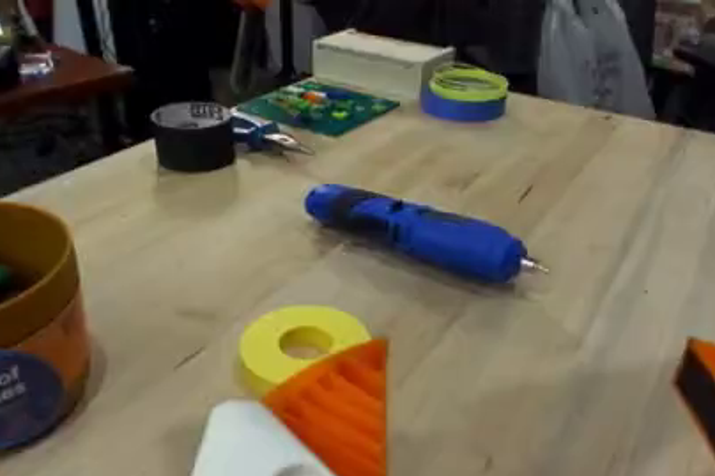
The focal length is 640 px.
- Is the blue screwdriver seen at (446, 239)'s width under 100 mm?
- yes
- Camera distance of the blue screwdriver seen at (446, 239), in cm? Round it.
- about 52 cm
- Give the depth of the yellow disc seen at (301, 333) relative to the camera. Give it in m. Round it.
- about 0.45 m
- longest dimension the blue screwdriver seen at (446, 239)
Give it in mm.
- about 221 mm
